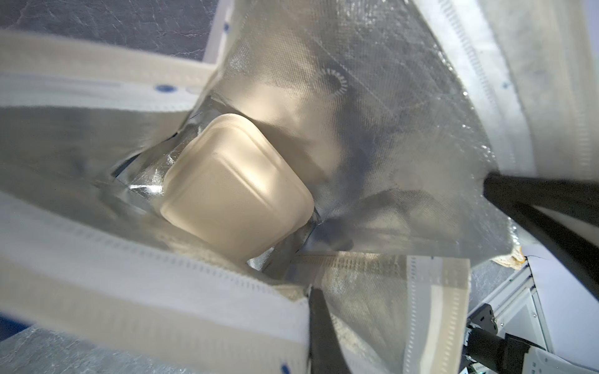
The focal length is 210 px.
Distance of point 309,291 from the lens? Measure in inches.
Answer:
3.8 inches
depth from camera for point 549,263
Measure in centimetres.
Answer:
56.1 centimetres
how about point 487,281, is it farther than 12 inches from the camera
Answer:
yep
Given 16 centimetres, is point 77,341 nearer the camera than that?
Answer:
nope
